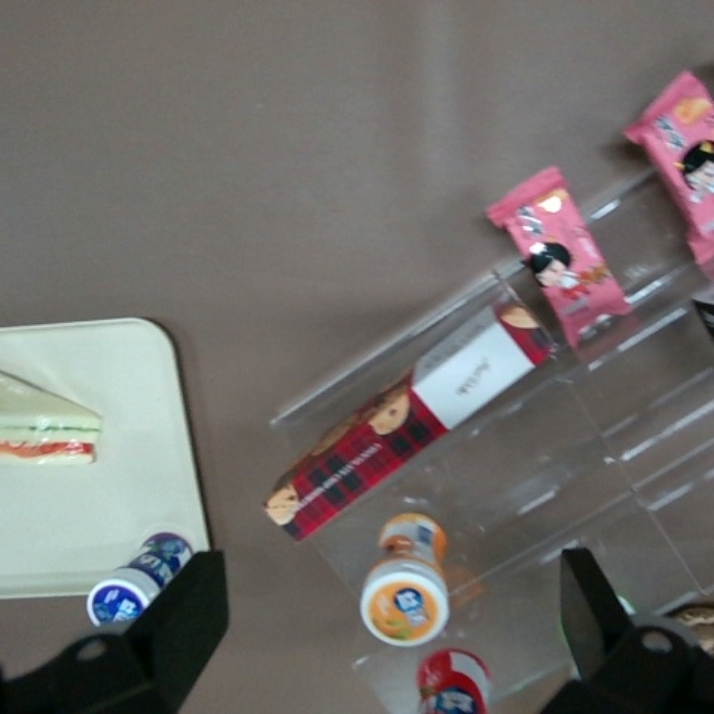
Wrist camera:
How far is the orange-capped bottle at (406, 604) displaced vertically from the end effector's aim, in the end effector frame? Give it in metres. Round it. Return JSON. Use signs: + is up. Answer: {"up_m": -0.13}
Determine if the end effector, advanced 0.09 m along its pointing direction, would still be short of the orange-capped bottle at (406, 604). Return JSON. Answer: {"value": true}
